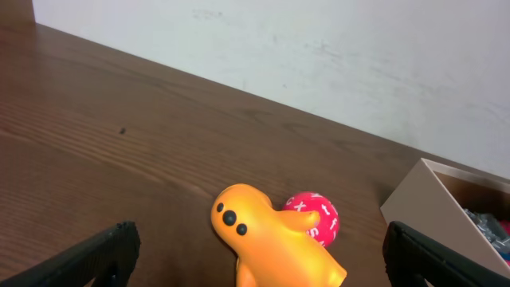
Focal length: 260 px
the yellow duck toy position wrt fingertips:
Right 2 cm, down 11 cm, forward 8 cm.
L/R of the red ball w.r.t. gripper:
Right.
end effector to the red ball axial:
15 cm.
